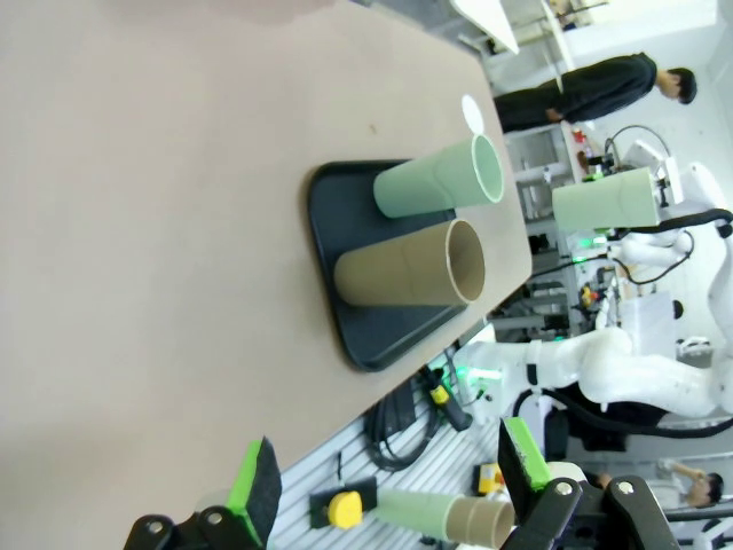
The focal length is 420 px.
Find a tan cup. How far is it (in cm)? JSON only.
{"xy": [431, 266], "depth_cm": 38.6}
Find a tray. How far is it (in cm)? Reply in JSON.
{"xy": [347, 220], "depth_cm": 51.6}
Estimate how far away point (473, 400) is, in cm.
92.5
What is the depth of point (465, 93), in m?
0.867
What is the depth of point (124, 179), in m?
0.307
